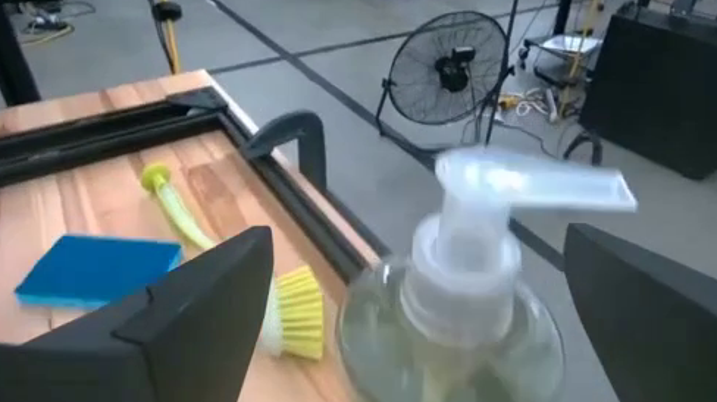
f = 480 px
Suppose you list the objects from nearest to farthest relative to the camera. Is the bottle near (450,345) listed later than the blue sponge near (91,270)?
No
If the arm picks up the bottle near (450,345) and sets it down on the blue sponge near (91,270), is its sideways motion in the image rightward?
No
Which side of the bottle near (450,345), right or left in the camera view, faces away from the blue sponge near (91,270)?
Right
